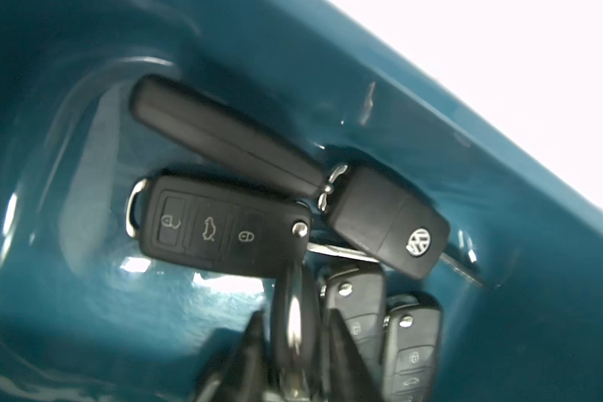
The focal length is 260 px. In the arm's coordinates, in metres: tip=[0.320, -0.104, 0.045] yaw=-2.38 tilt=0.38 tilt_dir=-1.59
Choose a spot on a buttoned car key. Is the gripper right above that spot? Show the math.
Buttoned car key: pixel (218, 227)
Where the gripper would land: (275, 275)
Error right in the image ≈ -0.024 m
Error up in the image ≈ 0.031 m
Image right, in the arm's axes = (cos(yaw), sin(yaw)) = (cos(-2.38), sin(-2.38)) = (-0.724, -0.690)
Image up, in the arm's axes = (-sin(yaw), cos(yaw)) = (0.690, -0.724)
Move = error right × image right + error up × image up = -0.024 × (-0.724, -0.690) + 0.031 × (0.690, -0.724) = (0.039, -0.006) m
Target = tip + move = (0.320, -0.104) + (0.039, -0.006) = (0.359, -0.110) m
Distance to move = √(0.039² + (-0.006)²) = 0.039 m
Lined up (within 0.02 m)? 0.039 ≥ 0.02, so no
